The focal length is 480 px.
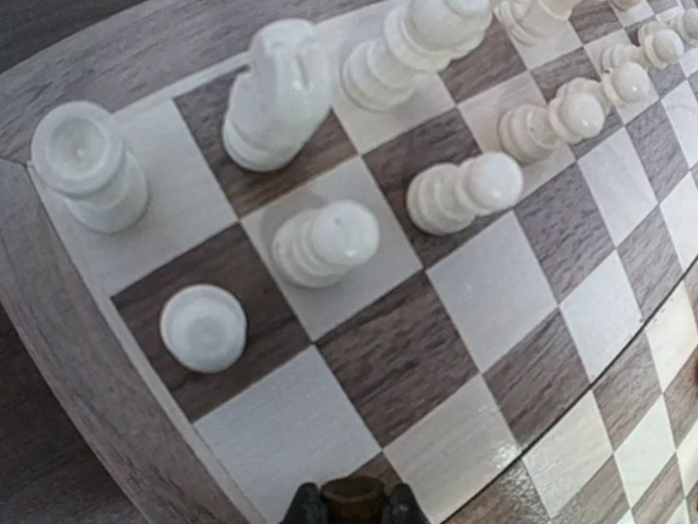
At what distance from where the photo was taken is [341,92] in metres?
0.10

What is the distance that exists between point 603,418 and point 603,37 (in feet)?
0.41

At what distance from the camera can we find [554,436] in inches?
4.71

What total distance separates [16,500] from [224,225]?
0.10m

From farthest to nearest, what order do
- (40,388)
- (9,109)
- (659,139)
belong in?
(659,139) → (40,388) → (9,109)

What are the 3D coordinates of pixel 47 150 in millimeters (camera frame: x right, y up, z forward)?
(-42, 15, 56)

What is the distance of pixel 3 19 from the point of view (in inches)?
3.87

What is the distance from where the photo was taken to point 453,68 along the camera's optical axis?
0.376 feet

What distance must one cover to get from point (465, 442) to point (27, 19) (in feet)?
0.54

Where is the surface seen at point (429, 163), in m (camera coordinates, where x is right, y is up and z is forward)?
(0.019, 0.023, 0.110)

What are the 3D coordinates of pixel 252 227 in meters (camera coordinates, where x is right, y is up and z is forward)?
(-0.020, 0.007, 0.096)

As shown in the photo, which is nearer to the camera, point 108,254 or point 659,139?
point 108,254

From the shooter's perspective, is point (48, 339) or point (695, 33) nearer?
point (48, 339)

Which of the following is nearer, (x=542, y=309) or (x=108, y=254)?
(x=108, y=254)

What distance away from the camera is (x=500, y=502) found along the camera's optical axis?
0.11 m

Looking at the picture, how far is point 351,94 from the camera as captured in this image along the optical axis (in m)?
0.10

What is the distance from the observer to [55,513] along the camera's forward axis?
0.324 ft

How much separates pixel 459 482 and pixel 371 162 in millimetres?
81

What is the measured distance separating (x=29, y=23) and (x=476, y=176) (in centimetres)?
12.5

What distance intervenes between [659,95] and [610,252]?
0.235ft

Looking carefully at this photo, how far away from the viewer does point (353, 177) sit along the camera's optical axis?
0.10 m

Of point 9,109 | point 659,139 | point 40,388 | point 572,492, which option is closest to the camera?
point 9,109

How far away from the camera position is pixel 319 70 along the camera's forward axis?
62 millimetres
